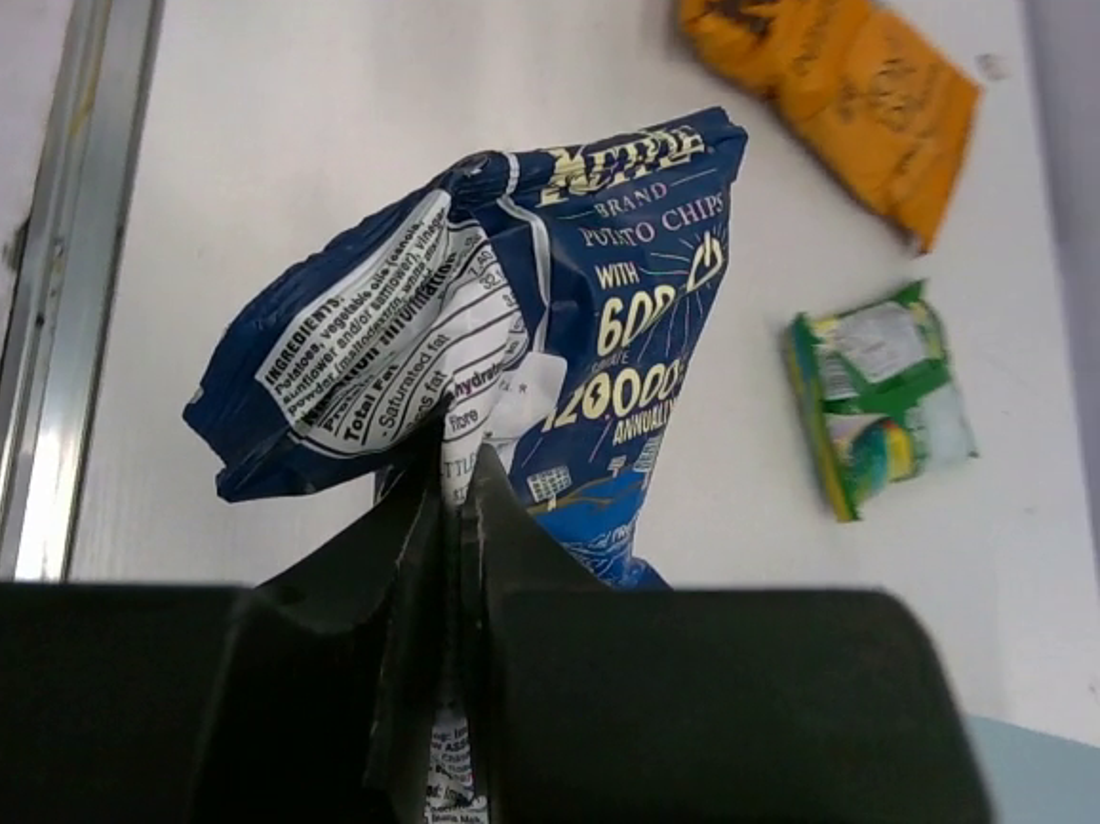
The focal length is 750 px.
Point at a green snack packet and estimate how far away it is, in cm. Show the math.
Location: (868, 368)
Endpoints: (854, 311), (901, 478)
Apparent size = sqrt((901 - 854)^2 + (478 - 311)^2) = 173 px
Physical size: about 11.4 cm
Depth = focal length * physical size / apparent size = 750 * 11.4 / 173 = 49.4 cm
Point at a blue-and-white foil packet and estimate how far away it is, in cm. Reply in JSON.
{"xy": [522, 305], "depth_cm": 13.0}
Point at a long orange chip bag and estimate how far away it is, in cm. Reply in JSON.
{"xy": [777, 16], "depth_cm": 48.1}
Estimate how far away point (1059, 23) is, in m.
0.65
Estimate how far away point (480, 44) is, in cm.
47.0
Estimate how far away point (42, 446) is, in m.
0.34
